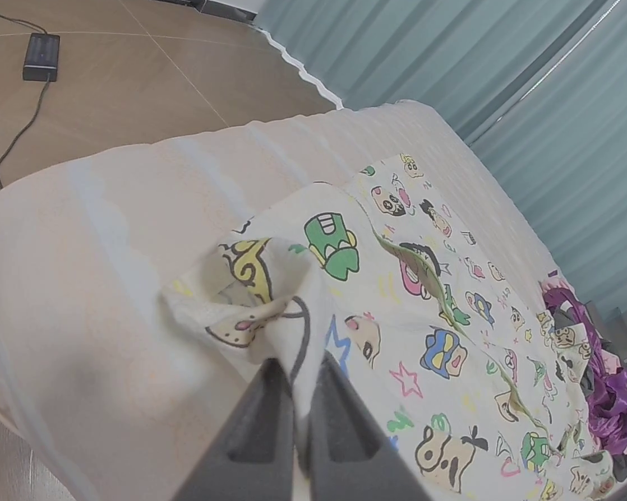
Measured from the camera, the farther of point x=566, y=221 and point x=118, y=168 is point x=566, y=221.
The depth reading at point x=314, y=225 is 8 inches.
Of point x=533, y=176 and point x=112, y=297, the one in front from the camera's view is point x=112, y=297.
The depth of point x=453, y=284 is 11 inches.
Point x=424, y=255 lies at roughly 10 inches from the camera.
